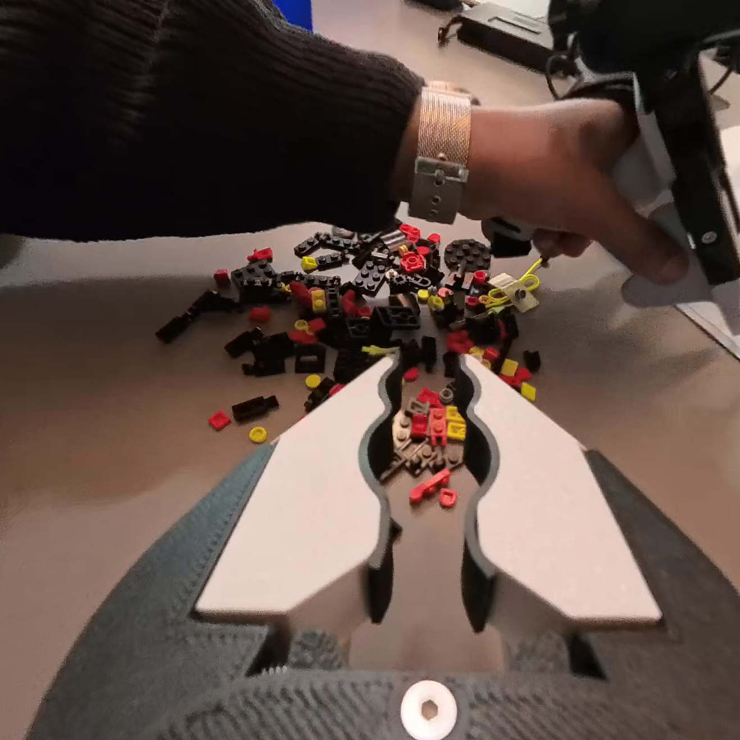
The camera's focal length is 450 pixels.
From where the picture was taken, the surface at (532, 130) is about 199 millimeters away.
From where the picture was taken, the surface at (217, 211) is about 231 millimeters away.
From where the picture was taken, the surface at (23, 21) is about 193 millimeters away.
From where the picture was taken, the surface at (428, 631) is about 176 millimeters away.
